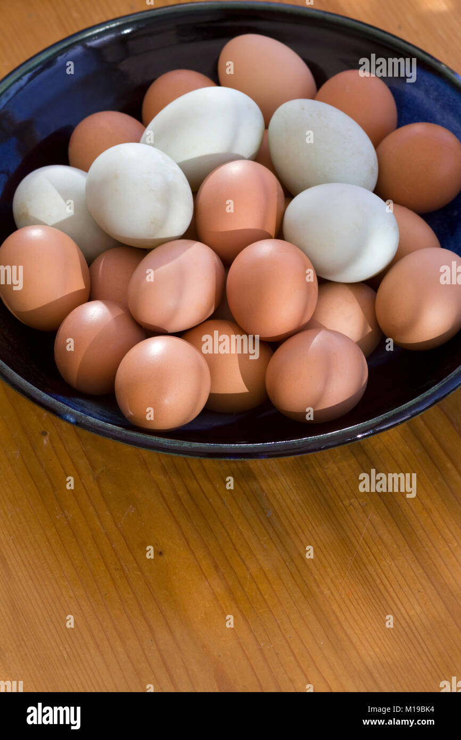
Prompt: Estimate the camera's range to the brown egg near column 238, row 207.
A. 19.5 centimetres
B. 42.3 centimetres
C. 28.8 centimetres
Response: B.

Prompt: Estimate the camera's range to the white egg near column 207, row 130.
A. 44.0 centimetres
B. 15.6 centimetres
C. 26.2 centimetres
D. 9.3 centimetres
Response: A.

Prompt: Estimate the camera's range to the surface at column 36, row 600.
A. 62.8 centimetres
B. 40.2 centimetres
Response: B.

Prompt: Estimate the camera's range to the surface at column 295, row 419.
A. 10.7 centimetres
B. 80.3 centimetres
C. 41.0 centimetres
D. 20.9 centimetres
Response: C.

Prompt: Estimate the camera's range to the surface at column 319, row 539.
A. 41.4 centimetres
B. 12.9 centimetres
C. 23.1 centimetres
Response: A.

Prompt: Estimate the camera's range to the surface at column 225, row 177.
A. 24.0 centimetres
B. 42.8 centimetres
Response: B.

